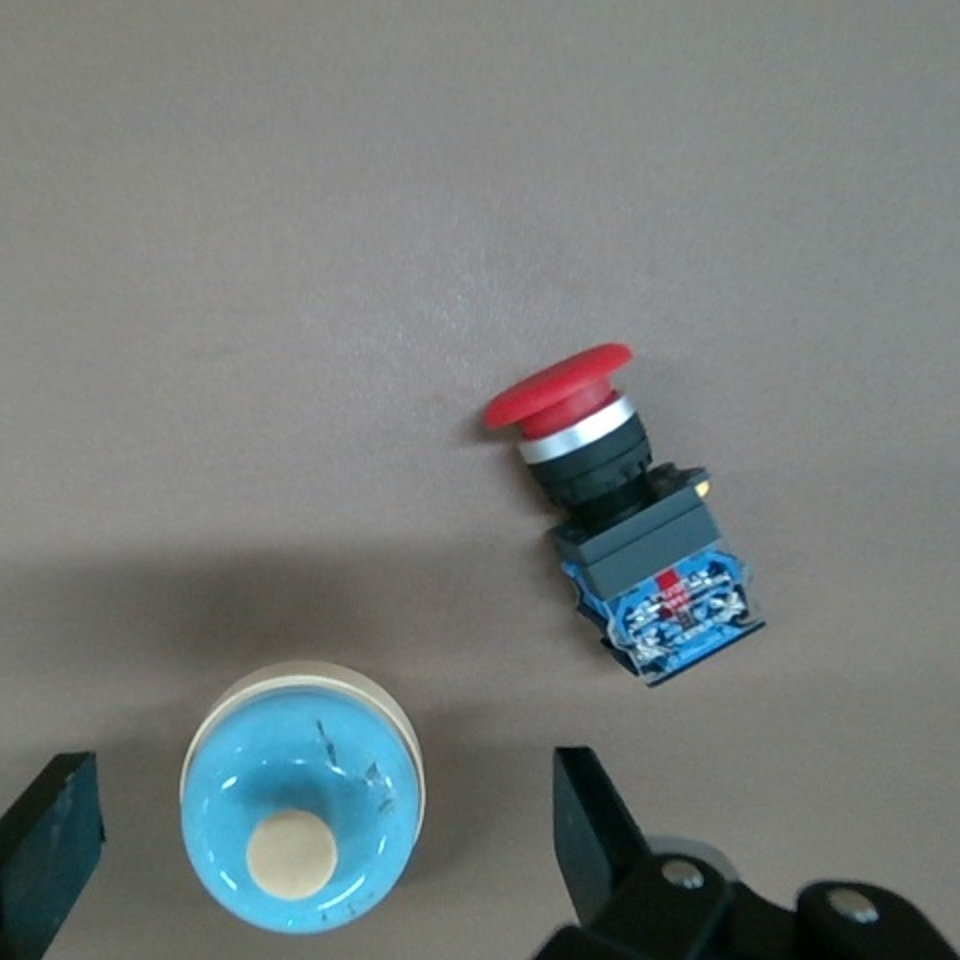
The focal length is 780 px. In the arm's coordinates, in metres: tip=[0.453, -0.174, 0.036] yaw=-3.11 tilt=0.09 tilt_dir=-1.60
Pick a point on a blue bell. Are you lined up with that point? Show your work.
Blue bell: at (305, 805)
Going straight down, the gripper lands at: (328, 739)
Gap right in the image: about -0.005 m
Gap up in the image: about -0.013 m
Image right, in the arm's axes = (cos(yaw), sin(yaw)) = (cos(-3.11), sin(-3.11)) = (-1.000, -0.032)
Image up, in the arm's axes = (-sin(yaw), cos(yaw)) = (0.032, -1.000)
Move = gap right * image right + gap up * image up = -0.005 * (-1.000, -0.032) + (-0.013) * (0.032, -1.000) = (0.005, 0.013) m
Goal = tip + move = (0.453, -0.174) + (0.005, 0.013) = (0.458, -0.161) m
Distance to move = sqrt(0.005^2 + 0.013^2) = 0.014 m
Lined up (within 0.02 m)? 0.014 < 0.02, so yes
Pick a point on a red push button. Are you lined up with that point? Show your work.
Red push button: at (621, 527)
Going straight down, the gripper lands at: (328, 739)
Gap right in the image: about 0.069 m
Gap up in the image: about 0.049 m
Image right, in the arm's axes = (cos(yaw), sin(yaw)) = (cos(-3.11), sin(-3.11)) = (-1.000, -0.032)
Image up, in the arm's axes = (-sin(yaw), cos(yaw)) = (0.032, -1.000)
Move = gap right * image right + gap up * image up = 0.069 * (-1.000, -0.032) + 0.049 * (0.032, -1.000) = (-0.067, -0.051) m
Goal = tip + move = (0.453, -0.174) + (-0.067, -0.051) = (0.386, -0.225) m
Distance to move = sqrt((-0.067)^2 + (-0.051)^2) = 0.084 m
Lined up (within 0.02 m)? 0.084 >= 0.02, so no
